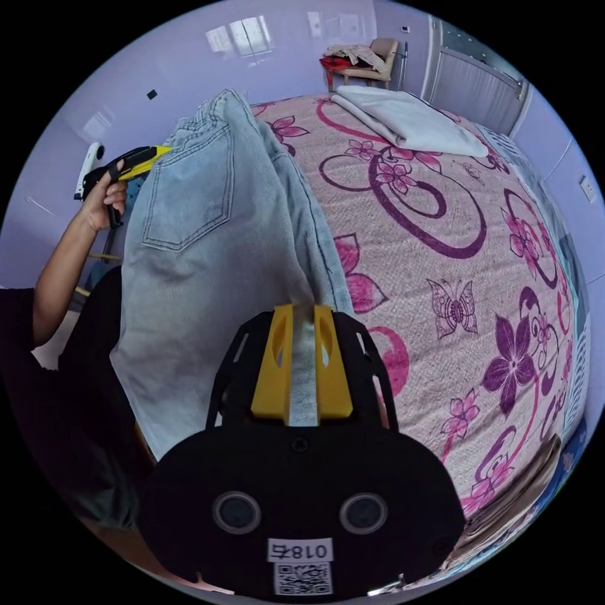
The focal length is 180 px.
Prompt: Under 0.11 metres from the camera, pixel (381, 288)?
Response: No.

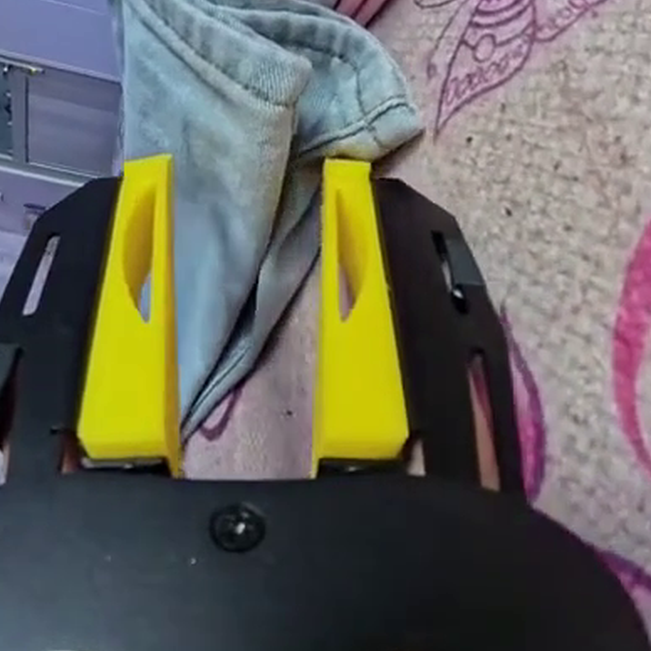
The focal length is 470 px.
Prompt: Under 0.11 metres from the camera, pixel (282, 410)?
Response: No.

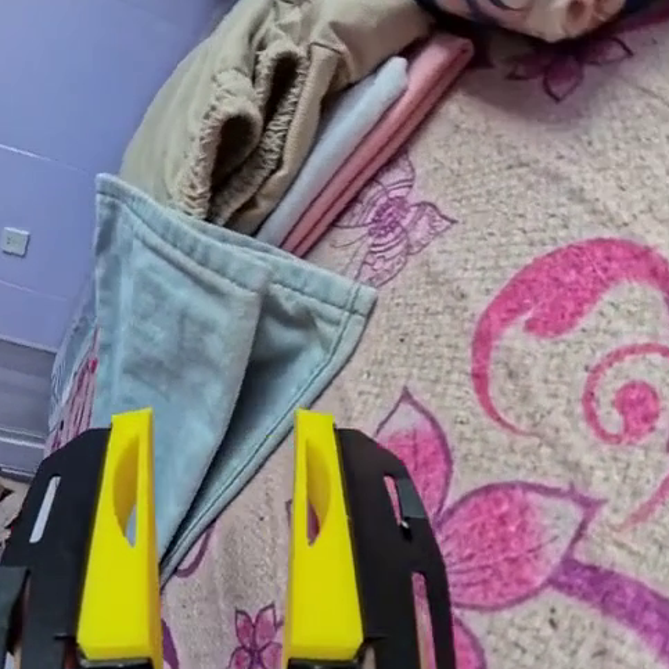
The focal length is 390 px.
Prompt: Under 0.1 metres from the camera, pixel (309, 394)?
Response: No.

